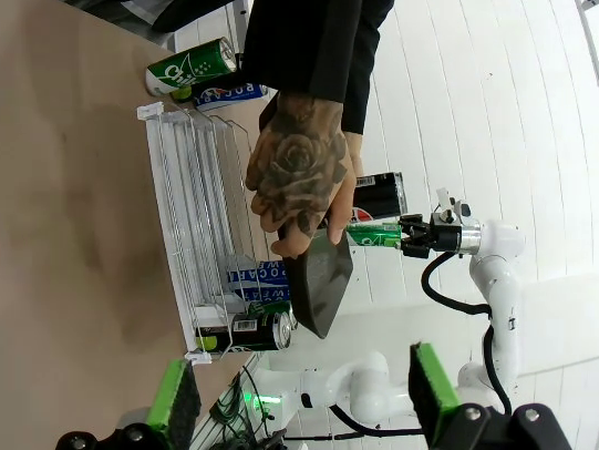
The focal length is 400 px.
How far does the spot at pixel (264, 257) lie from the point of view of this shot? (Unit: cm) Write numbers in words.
ninety-six centimetres
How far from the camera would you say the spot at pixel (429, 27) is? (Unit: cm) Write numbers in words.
one hundred eighty-nine centimetres
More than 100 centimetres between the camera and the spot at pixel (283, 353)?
yes
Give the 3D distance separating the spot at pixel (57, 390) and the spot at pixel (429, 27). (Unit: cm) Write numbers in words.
two hundred nineteen centimetres
